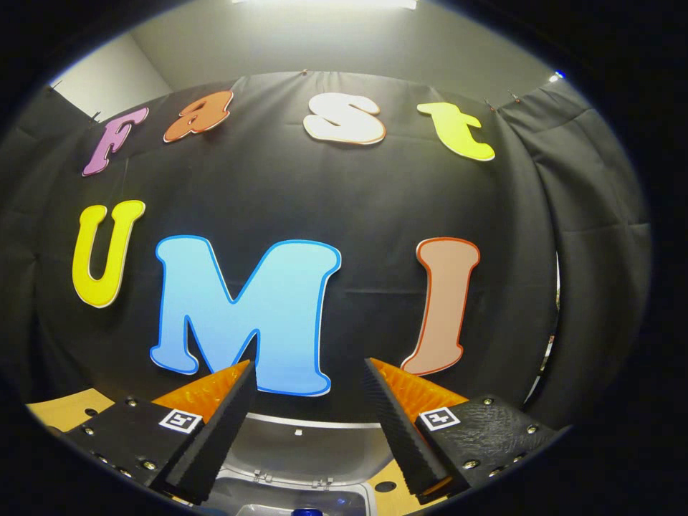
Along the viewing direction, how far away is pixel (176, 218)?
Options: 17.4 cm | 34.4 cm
34.4 cm
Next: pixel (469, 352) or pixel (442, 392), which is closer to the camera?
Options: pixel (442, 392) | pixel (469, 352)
pixel (442, 392)
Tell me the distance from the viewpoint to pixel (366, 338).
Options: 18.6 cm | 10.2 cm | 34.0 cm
34.0 cm
